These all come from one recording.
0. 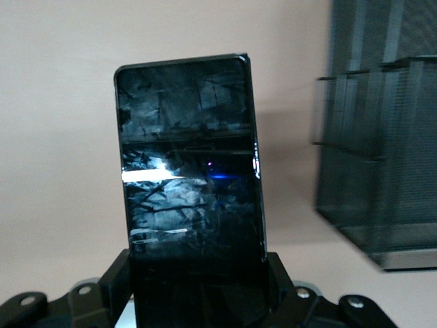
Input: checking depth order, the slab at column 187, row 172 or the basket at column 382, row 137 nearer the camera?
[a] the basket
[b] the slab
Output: b
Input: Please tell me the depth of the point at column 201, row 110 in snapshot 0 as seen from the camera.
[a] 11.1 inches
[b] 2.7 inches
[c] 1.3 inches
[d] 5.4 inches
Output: d
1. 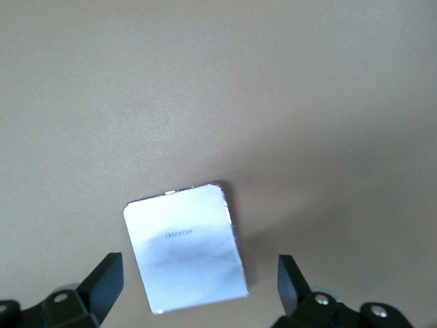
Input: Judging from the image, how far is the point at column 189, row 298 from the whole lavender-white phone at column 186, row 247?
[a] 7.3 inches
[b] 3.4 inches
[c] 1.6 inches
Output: c
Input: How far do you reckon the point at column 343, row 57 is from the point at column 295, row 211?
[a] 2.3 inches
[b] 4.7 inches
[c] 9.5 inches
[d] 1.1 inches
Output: b
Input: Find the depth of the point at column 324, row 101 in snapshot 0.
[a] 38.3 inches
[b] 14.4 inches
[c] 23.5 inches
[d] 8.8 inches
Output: b
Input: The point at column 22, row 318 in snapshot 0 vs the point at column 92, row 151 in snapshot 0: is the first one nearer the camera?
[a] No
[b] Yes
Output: b
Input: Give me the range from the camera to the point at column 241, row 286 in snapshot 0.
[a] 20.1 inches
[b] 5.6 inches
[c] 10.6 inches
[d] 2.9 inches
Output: b
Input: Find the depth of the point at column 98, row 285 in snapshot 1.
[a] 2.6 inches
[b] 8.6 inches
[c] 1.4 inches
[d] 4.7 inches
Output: d
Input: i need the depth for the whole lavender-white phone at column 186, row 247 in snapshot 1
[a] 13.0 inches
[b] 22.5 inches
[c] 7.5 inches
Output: c
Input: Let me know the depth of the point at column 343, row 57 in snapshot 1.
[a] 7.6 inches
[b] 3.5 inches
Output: a
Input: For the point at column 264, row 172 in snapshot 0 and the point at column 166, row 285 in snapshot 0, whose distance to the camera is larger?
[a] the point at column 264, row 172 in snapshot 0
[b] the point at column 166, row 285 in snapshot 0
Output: a
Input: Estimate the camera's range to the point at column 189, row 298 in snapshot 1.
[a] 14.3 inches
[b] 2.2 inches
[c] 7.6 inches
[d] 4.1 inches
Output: c
